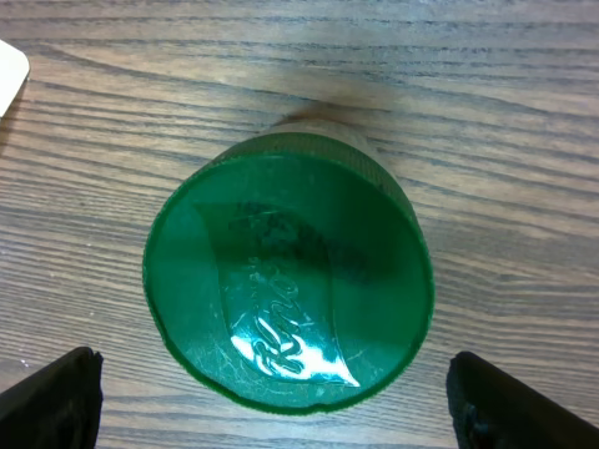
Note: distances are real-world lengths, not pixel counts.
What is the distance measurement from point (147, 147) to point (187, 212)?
9.9 cm

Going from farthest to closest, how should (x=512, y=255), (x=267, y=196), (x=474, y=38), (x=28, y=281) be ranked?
(x=28, y=281)
(x=512, y=255)
(x=474, y=38)
(x=267, y=196)

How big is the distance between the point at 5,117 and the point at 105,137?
0.154ft

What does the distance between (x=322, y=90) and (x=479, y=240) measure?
8.7cm

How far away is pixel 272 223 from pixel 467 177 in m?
0.106

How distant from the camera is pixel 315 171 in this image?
0.261ft

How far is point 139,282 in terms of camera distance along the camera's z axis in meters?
0.189

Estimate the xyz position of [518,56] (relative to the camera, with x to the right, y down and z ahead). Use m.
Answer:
(0.078, -0.060, 0.146)

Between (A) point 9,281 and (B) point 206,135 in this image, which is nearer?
(B) point 206,135

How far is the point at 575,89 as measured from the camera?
14.7 cm

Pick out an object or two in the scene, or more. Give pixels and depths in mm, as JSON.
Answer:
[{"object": "green-lidded jar", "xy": [288, 287], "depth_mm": 87}]

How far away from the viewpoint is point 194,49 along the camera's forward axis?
0.155 metres

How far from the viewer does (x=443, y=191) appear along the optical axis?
0.162m

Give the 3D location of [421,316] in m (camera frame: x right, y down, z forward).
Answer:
(0.026, 0.019, 0.087)

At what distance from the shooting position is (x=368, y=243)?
8.3 centimetres

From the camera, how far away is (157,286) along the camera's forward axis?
9.0 centimetres

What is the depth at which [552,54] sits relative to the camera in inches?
5.68

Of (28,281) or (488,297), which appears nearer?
(488,297)
